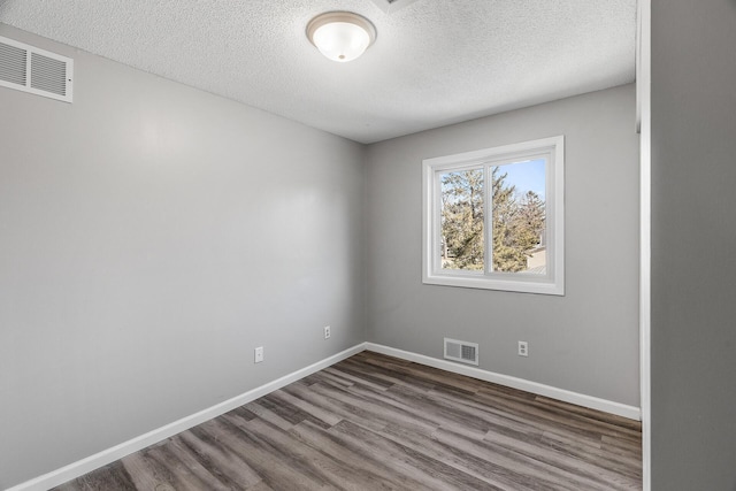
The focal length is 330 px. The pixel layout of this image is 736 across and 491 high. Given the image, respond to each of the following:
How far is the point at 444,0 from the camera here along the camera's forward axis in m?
1.55

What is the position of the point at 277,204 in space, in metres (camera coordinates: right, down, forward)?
(-0.83, -0.38, 3.00)

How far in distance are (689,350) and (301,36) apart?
205cm

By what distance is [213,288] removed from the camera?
2.54m

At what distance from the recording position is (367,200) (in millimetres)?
3965

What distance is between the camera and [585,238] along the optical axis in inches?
102

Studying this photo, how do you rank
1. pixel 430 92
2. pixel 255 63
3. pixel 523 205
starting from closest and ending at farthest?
1. pixel 255 63
2. pixel 430 92
3. pixel 523 205

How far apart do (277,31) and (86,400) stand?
7.84 ft

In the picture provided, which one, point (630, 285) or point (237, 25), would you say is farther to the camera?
point (630, 285)

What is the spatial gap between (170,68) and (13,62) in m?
0.74

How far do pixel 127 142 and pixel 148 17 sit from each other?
0.78 m

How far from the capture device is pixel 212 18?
167 cm

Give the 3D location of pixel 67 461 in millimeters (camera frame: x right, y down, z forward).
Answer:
(-1703, 1224, 1855)

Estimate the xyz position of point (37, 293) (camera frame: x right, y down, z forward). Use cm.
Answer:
(-179, 26, 177)

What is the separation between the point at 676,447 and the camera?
518 millimetres

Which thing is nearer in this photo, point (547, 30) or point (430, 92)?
point (547, 30)

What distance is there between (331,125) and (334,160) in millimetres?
390

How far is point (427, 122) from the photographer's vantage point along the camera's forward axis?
3.21 m

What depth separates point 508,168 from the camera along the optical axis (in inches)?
121

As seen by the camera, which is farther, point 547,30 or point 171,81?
point 171,81

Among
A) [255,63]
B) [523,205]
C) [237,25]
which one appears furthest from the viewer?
[523,205]

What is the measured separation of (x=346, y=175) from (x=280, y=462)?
2752mm

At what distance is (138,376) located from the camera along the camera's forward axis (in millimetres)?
2146
